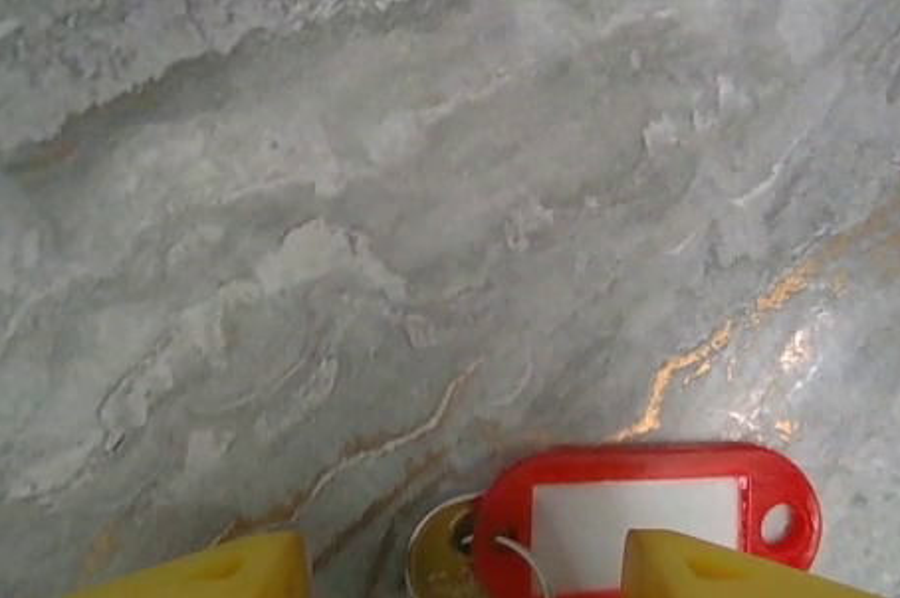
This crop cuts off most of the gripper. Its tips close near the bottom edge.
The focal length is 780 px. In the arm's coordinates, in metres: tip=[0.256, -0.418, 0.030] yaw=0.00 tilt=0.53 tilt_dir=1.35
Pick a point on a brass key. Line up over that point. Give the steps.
Brass key: at (445, 559)
Spot straight below the gripper: (455, 560)
Gap right in the image ≈ -0.001 m
Gap up in the image ≈ 0.000 m
Image right, in the arm's axes = (cos(yaw), sin(yaw)) = (cos(0.00), sin(0.00)) = (1.000, 0.000)
Image up, in the arm's axes = (-sin(yaw), cos(yaw)) = (0.000, 1.000)
Move = gap right × image right + gap up × image up = -0.001 × (1.000, 0.000) + 0.000 × (0.000, 1.000) = (-0.001, 0.000) m
Target = tip + move = (0.256, -0.418) + (-0.001, 0.000) = (0.255, -0.418) m
Distance to move = √((-0.001)² + 0.000²) = 0.001 m
Lined up to begin with (within 0.02 m)? 0.001 < 0.02, so yes
